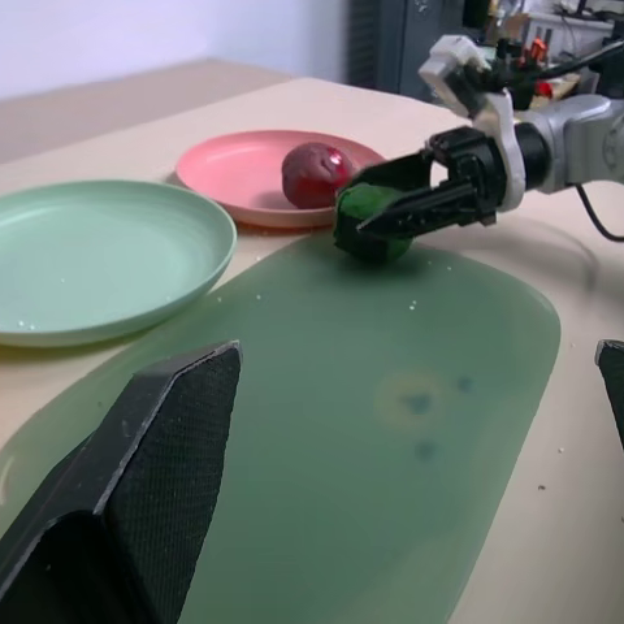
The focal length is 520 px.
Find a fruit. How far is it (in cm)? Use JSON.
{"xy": [316, 169], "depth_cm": 40.2}
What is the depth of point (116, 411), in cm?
6.9
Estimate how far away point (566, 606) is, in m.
0.191
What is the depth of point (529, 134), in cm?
35.2
